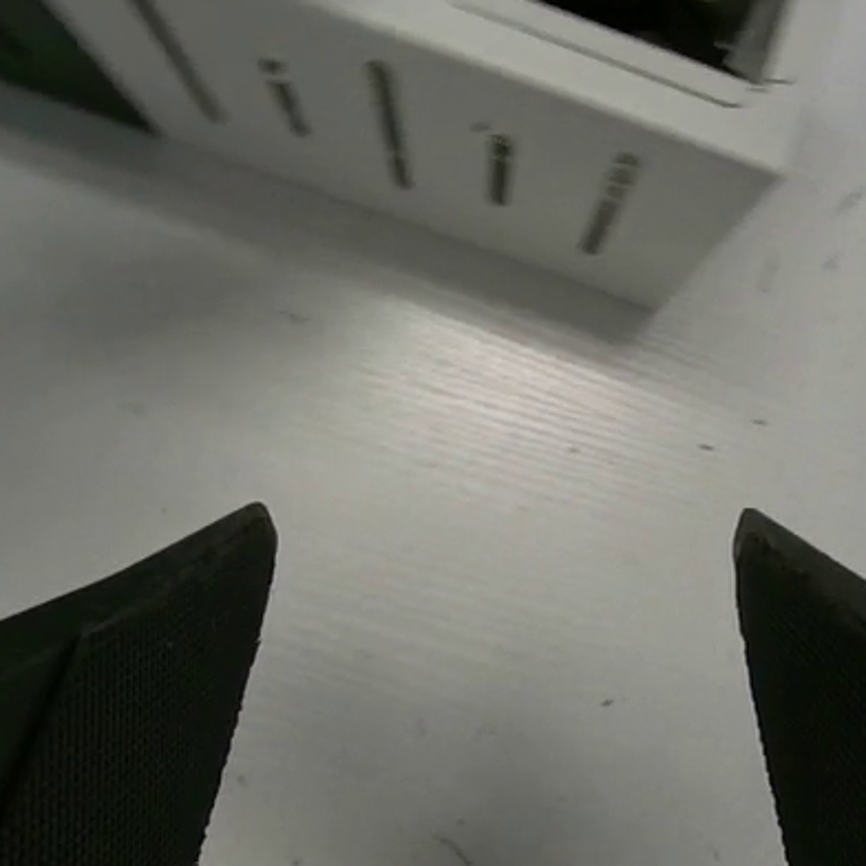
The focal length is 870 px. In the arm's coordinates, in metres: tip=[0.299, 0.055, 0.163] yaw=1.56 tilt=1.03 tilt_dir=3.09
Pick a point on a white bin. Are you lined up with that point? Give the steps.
White bin: pixel (493, 133)
Spot straight below the gripper: (486, 542)
Gap right in the picture ≈ -0.002 m
Gap up in the picture ≈ 0.098 m
Picture right, in the arm's axes = (cos(yaw), sin(yaw)) = (cos(1.56), sin(1.56)) = (0.011, 1.000)
Picture up, in the arm's axes = (-sin(yaw), cos(yaw)) = (-1.000, 0.011)
Move = gap right · picture right + gap up · picture up = -0.002 · (0.011, 1.000) + 0.098 · (-1.000, 0.011) = (-0.098, -0.001) m
Goal = tip + move = (0.299, 0.055) + (-0.098, -0.001) = (0.201, 0.054) m
Distance to move = √((-0.098)² + (-0.001)²) = 0.098 m
Lined up (within 0.02 m)? 0.098 ≥ 0.02, so no
